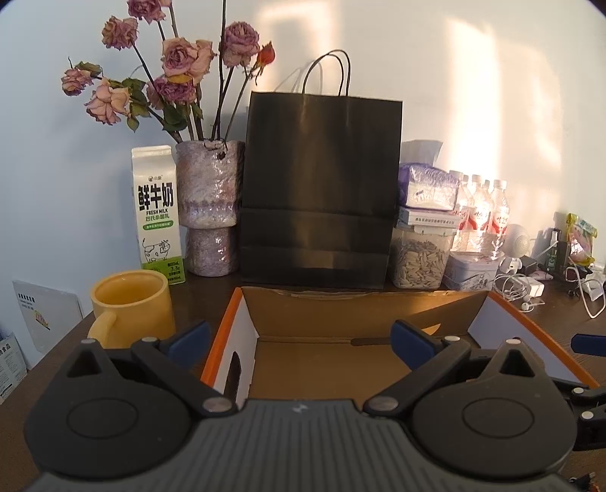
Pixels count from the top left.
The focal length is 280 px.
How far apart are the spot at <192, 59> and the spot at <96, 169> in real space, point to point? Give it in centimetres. 43.5 centimetres.
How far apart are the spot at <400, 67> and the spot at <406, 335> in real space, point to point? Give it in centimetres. 57.5 centimetres.
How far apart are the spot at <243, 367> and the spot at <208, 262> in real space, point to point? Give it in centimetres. 28.1 centimetres.
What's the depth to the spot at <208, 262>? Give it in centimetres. 48.8 centimetres.
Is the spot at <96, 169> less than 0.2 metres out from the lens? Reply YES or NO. NO.
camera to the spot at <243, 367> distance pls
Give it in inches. 9.7 inches.
